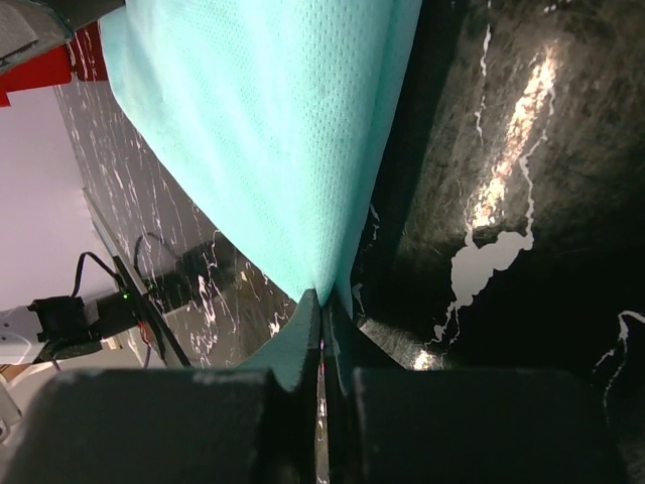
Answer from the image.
How much more depth does the spot at pixel <92, 192> have than the spot at pixel <336, 32>?
[A] 44 inches [B] 12 inches [C] 23 inches
=> [C] 23 inches
How much more depth does the spot at pixel <217, 31> have than the spot at pixel <473, 174>?
=> 2 inches
How much more depth does the spot at pixel <253, 126> have than the spot at pixel <413, 146>?
[A] 7 inches [B] 2 inches [C] 12 inches [D] 4 inches
=> [B] 2 inches
camera to the spot at pixel <436, 190> distance pls
[A] 2 inches [B] 1 inch [C] 4 inches
=> [C] 4 inches
Estimate, in the real 3D scene, the distance from the spot at pixel <473, 174> to the spot at pixel <217, 31>.
[A] 2 inches [B] 4 inches [C] 16 inches [D] 9 inches
=> [B] 4 inches
